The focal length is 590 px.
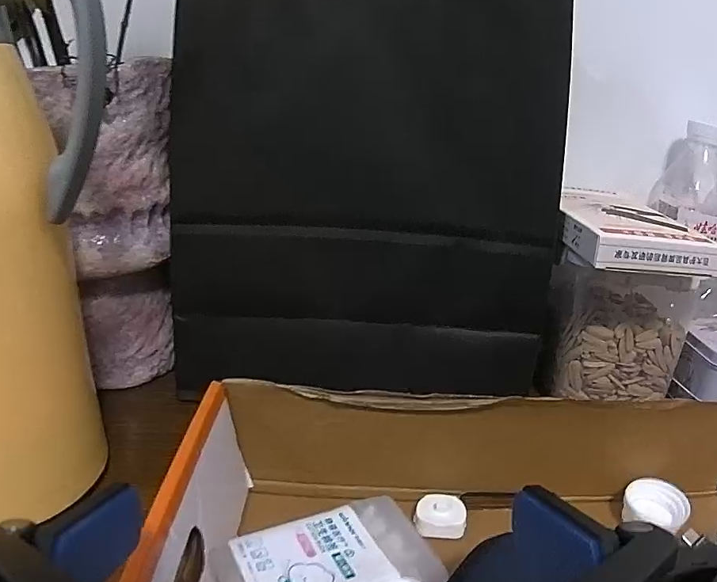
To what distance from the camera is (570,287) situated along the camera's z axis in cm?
37.9

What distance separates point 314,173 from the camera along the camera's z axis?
0.363 meters

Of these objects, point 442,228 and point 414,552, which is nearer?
point 414,552

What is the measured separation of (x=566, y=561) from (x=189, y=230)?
12.57 inches

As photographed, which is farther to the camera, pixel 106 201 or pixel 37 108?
pixel 106 201

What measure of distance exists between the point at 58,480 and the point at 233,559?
12.9cm

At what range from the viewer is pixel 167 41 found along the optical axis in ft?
1.404

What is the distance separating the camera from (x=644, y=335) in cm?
38.3

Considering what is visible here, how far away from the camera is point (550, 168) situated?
0.348 metres

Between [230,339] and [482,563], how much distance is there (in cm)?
24.5

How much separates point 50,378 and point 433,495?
20.9cm

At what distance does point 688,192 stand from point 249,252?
360 mm

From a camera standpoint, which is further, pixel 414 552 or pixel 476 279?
pixel 476 279

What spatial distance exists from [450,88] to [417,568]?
0.269 metres

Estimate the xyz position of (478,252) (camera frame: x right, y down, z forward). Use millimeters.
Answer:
(76, -25, 371)

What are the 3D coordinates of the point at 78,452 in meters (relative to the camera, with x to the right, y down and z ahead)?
(-0.154, 0.086, 0.288)

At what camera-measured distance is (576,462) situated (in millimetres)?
300

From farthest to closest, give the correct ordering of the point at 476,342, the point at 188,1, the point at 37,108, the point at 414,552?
the point at 476,342, the point at 188,1, the point at 37,108, the point at 414,552

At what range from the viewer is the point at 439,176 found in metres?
0.359

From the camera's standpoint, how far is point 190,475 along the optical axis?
0.225 metres

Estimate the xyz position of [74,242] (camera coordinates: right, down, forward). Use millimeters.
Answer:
(-183, -35, 350)

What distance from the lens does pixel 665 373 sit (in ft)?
1.295

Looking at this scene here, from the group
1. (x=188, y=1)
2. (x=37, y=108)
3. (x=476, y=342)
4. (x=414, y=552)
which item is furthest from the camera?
(x=476, y=342)
